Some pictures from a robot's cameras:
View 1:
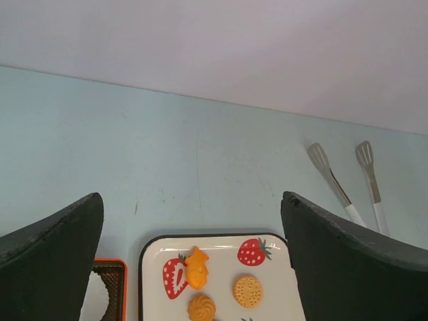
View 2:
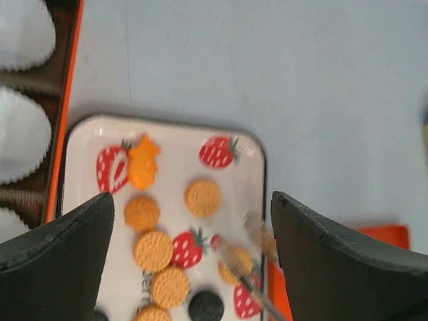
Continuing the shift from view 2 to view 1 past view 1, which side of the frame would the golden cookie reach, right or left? Right.
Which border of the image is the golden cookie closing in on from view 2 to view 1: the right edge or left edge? Right edge.
